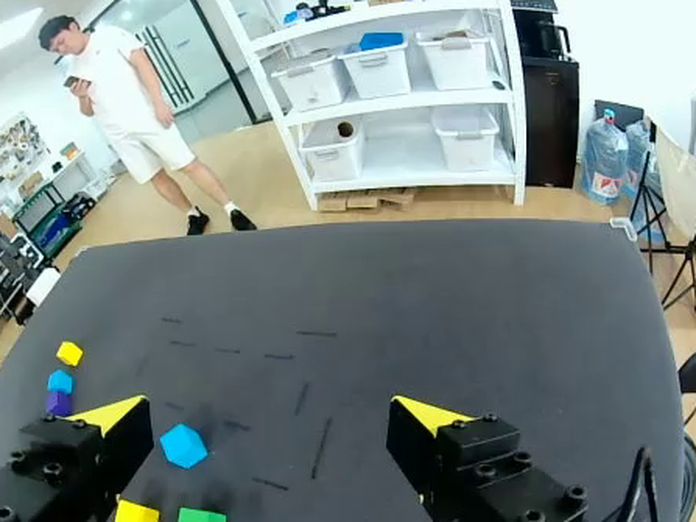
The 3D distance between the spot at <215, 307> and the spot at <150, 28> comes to 4.26 m.
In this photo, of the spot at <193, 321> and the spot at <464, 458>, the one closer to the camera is the spot at <464, 458>.
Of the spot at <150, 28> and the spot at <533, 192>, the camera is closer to the spot at <533, 192>.
